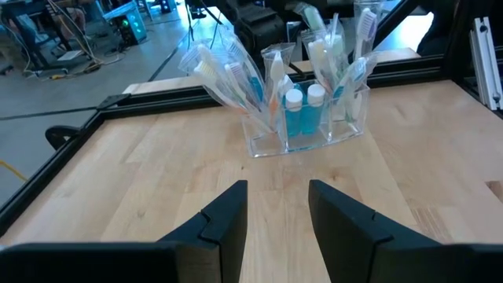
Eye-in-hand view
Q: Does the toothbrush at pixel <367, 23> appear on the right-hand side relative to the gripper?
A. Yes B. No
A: A
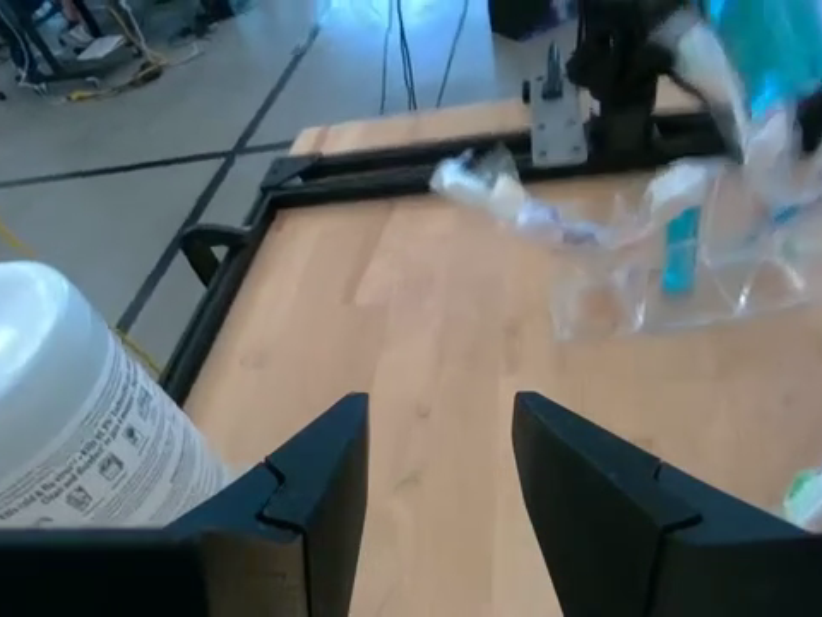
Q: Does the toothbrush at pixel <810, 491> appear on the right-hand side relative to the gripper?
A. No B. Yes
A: B
